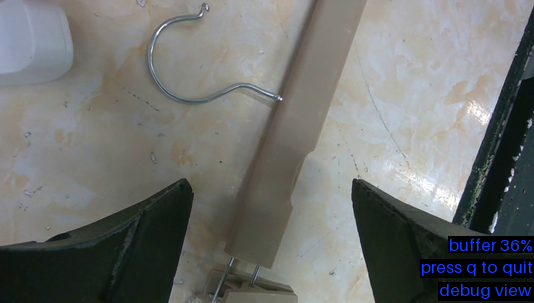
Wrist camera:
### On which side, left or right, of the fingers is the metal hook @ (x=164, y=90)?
left

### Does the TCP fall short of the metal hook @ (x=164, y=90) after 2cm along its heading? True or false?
True.

